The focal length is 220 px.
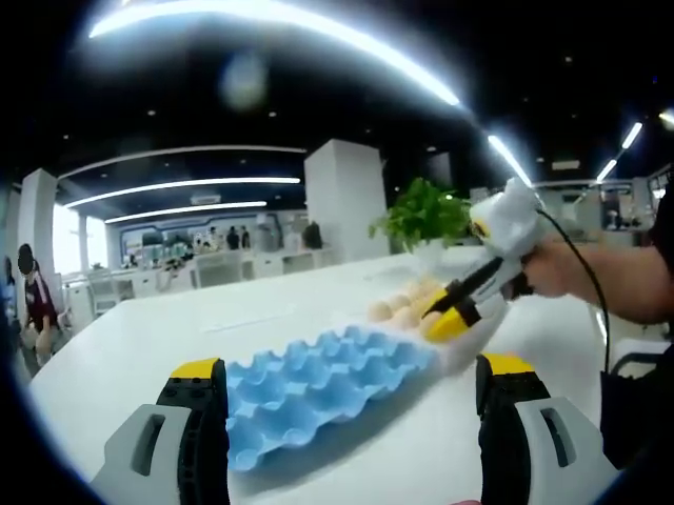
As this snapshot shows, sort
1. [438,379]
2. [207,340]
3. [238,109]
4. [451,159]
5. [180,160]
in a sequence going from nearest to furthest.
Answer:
[438,379]
[207,340]
[451,159]
[238,109]
[180,160]

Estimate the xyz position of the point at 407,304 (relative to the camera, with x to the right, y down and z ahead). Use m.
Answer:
(0.100, 0.084, 0.365)

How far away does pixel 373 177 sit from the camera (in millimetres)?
3702

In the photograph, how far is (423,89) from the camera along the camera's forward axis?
7.638 ft

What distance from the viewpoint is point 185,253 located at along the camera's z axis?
4315 millimetres

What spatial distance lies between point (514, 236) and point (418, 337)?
0.166 meters

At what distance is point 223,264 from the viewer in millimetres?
1822

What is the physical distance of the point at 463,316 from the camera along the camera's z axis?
214 mm

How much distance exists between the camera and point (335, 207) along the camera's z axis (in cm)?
345.4

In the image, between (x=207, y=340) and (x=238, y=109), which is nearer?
(x=207, y=340)

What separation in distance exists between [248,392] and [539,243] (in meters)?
0.338

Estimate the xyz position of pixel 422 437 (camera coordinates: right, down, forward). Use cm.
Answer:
(6.2, 15.1, 13.2)

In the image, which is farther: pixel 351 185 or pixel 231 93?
pixel 351 185

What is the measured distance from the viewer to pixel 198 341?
337 millimetres

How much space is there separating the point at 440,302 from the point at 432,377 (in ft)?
0.329

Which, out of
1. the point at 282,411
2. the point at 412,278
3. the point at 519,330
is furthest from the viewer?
the point at 412,278

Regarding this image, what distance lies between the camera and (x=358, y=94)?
2433 millimetres

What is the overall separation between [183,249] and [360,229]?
418.9 centimetres

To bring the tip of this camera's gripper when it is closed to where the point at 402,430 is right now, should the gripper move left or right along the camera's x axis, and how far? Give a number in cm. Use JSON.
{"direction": "right", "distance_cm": 5.0}

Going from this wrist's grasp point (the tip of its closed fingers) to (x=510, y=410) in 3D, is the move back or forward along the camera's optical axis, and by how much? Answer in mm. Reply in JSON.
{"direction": "back", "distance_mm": 76}

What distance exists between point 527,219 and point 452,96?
3.224 metres

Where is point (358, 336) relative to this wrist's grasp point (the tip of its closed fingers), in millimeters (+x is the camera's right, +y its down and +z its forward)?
(18, 67, 185)

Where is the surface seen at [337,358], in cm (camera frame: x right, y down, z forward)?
(-1.3, 12.2, 24.5)

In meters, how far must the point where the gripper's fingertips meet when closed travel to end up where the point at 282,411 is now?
0.100

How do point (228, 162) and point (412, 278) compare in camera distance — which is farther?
point (228, 162)

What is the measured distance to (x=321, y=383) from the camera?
187 mm

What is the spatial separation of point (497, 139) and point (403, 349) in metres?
4.520
